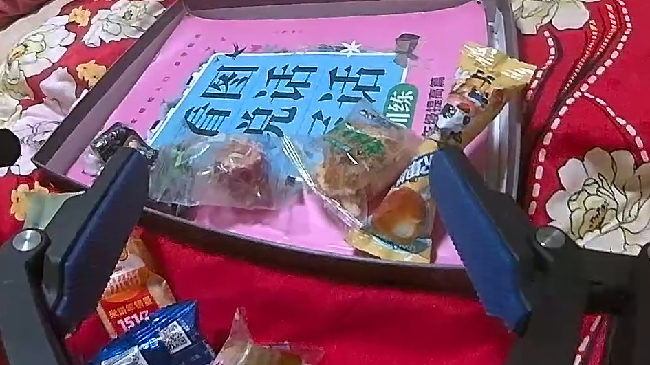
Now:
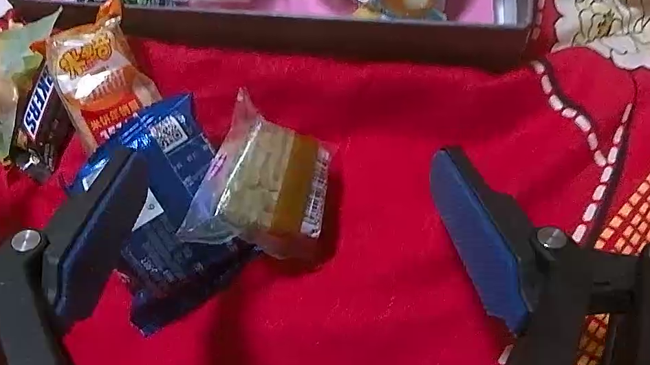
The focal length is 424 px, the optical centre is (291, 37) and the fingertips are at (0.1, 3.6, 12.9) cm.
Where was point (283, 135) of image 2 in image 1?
[269, 356]
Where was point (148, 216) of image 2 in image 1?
out of view
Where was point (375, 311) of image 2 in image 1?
out of view
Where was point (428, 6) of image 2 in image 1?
[414, 236]
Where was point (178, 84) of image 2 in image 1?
[186, 283]
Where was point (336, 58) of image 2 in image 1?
[327, 277]
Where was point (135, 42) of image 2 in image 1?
[151, 238]
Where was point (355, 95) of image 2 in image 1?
[342, 314]
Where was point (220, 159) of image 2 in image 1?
[218, 364]
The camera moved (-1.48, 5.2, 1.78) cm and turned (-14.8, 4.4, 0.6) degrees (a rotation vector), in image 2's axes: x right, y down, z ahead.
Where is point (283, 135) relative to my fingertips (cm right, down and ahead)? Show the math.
In image 1: (269, 356)
Lens distortion: too large to triangulate
Depth ~ 13.2 cm
Right of the camera = (x - centre x) * depth / focal length = (283 - 291) * 13.2 / 424 = -0.2 cm
Down from the camera = (y - centre y) * depth / focal length = (135 - 37) * 13.2 / 424 = 3.1 cm
Offset = (right, down, depth) - fingertips = (-0.2, 3.1, 13.2) - (0.1, 3.6, 12.9) = (-0.3, -0.5, 0.3) cm
Between the fingers? yes
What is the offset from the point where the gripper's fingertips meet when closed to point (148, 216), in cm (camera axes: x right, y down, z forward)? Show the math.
In image 1: out of view, so can't triangulate
Depth ~ 12.7 cm
Right of the camera ~ -4.8 cm
Down from the camera ~ 6.0 cm
Offset = (right, down, depth) - fingertips = (-4.8, 6.0, 12.7) - (0.1, 3.6, 12.9) = (-4.9, 2.4, -0.2) cm
Between the fingers? no
